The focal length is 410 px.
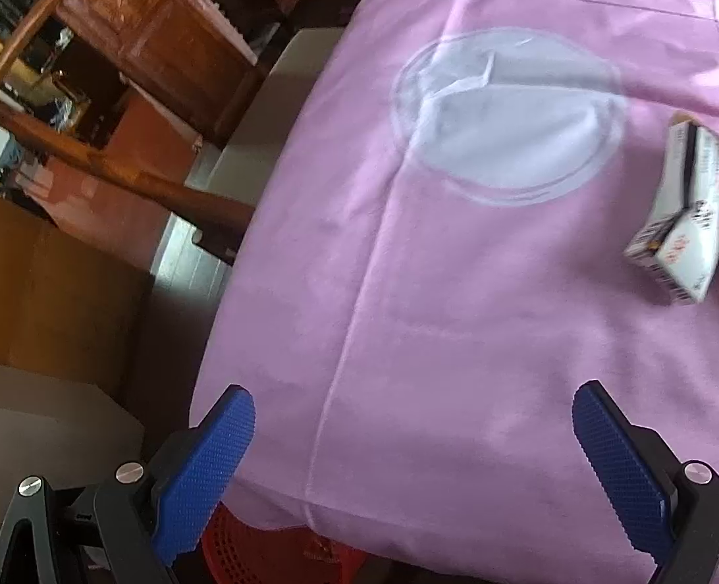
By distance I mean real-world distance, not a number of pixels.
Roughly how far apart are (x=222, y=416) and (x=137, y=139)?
8.788ft

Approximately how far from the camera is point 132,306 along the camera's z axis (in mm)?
1497

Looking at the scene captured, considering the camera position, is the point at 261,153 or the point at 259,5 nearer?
the point at 261,153

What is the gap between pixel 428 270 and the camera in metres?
0.215

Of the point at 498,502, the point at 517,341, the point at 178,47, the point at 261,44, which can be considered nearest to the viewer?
the point at 498,502

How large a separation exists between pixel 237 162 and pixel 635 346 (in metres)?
0.657

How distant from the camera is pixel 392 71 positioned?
0.260 metres

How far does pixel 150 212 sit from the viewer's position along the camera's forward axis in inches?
72.27

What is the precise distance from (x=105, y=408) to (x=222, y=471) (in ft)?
4.745

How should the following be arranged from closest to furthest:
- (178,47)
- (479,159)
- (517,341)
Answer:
(517,341)
(479,159)
(178,47)

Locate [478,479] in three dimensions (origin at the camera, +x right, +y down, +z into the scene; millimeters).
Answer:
(54, 91, 174)

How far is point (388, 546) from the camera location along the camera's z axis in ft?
0.587

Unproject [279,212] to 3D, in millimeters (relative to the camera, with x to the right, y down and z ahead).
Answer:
(-52, -51, 255)

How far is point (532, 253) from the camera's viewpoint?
0.199 metres

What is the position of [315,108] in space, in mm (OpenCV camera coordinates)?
(-35, -132, 272)

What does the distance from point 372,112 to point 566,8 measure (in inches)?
7.34

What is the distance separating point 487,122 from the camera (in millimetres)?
229

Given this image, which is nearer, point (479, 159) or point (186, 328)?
point (479, 159)

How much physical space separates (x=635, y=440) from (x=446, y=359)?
12.8 cm

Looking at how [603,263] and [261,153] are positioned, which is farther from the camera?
[261,153]

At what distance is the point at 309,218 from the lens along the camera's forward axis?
24.5 cm

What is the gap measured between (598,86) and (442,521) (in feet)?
0.910

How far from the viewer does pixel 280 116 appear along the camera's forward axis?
653mm
